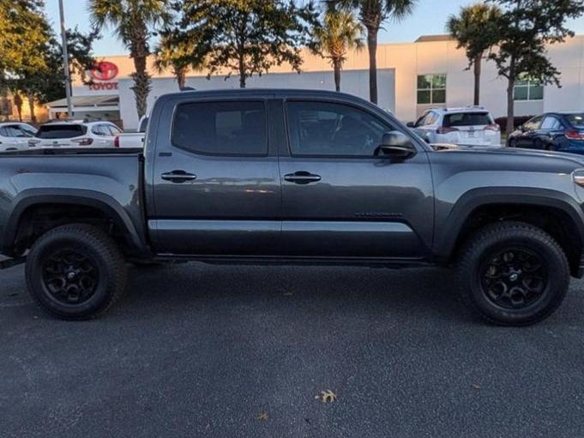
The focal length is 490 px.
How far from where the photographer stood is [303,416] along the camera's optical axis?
9.63 ft

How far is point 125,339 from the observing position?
3.94 metres

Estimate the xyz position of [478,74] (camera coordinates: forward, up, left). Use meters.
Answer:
(27.65, 8.16, -10.49)

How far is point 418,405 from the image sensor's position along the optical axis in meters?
3.03

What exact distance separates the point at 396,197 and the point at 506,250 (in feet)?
3.13

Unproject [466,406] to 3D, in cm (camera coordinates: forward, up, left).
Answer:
(302, -111, -103)

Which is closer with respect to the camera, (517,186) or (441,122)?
(517,186)

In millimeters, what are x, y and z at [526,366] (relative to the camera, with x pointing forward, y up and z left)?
(3479, -1002, -1595)

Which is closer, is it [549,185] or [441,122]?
[549,185]

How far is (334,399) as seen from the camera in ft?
10.2

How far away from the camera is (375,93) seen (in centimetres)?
2225

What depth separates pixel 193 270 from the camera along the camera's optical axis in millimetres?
5651

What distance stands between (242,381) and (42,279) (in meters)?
2.13

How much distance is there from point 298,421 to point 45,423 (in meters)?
1.46

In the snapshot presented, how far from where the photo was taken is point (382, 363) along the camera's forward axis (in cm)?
353

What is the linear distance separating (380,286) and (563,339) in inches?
66.4

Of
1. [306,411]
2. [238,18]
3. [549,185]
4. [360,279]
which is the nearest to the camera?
[306,411]

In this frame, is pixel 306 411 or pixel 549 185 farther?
pixel 549 185

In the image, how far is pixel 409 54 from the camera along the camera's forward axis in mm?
31028

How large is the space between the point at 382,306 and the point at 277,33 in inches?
583

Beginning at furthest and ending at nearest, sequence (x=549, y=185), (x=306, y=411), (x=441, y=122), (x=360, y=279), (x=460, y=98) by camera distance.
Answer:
1. (x=460, y=98)
2. (x=441, y=122)
3. (x=360, y=279)
4. (x=549, y=185)
5. (x=306, y=411)

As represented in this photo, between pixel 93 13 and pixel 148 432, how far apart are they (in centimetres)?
1976

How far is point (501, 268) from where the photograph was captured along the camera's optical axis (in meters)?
4.05
